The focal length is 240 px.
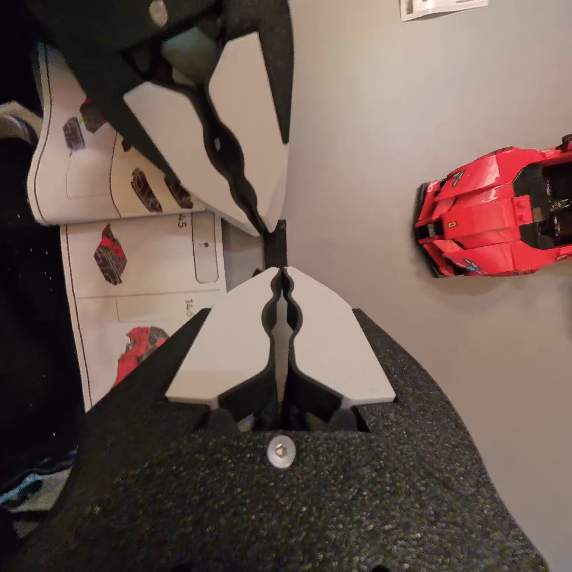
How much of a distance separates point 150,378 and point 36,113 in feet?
0.832

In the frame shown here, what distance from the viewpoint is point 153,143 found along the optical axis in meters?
0.116

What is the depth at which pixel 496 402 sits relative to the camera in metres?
0.163

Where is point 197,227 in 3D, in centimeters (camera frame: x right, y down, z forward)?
(-6.4, -4.2, 17.3)

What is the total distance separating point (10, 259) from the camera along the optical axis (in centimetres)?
18.8

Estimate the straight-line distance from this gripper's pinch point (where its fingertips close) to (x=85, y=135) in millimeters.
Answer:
170

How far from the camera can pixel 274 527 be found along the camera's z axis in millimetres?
40

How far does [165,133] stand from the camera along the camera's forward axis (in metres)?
0.113

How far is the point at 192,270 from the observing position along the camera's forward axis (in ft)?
0.576

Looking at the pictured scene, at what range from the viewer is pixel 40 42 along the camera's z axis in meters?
0.177

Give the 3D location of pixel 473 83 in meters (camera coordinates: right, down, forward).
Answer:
(0.121, -0.131, 0.155)

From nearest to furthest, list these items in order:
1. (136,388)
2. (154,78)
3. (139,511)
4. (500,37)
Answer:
(139,511)
(136,388)
(154,78)
(500,37)

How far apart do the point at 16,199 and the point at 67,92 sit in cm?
9.3

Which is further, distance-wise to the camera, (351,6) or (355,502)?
(351,6)

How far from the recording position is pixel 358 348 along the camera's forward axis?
7.9cm

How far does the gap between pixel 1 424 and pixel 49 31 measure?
0.264 metres

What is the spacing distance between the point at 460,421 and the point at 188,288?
0.167 m

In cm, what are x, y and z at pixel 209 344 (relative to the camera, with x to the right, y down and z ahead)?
(-2.5, 1.9, 7.9)

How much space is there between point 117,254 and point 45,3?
12.9 centimetres

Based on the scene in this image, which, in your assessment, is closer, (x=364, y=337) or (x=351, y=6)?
(x=364, y=337)

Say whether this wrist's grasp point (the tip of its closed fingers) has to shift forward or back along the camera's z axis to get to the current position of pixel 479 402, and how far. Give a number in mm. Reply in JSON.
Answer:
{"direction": "forward", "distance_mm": 20}

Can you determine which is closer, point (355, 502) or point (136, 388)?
point (355, 502)

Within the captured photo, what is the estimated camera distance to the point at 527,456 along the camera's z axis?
6.39 inches

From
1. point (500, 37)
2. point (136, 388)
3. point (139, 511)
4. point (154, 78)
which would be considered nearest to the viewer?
point (139, 511)

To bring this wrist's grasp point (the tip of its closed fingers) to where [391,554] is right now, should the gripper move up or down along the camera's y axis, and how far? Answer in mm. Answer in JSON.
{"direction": "down", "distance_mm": 51}

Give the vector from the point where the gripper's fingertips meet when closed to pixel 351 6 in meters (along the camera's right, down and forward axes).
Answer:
(0.046, -0.178, 0.016)

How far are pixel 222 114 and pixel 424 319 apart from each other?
170mm
